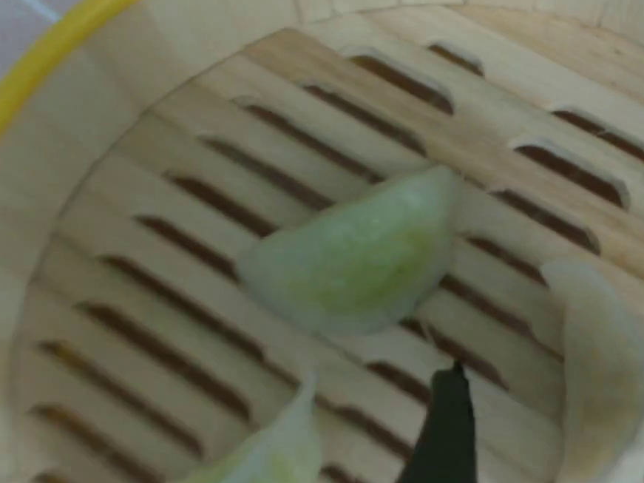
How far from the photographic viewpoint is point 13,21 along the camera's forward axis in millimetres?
265

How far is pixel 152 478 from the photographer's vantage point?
0.555 feet

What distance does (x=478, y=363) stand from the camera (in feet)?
0.55

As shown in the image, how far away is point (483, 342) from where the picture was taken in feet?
0.56

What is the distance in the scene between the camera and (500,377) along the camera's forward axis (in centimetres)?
16.7

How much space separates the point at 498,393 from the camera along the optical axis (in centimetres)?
16.5

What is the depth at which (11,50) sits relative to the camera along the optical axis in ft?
0.85

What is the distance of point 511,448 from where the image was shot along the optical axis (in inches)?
6.32

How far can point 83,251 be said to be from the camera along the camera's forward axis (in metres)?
0.19

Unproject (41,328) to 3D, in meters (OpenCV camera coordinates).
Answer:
(-0.074, 0.023, 0.183)
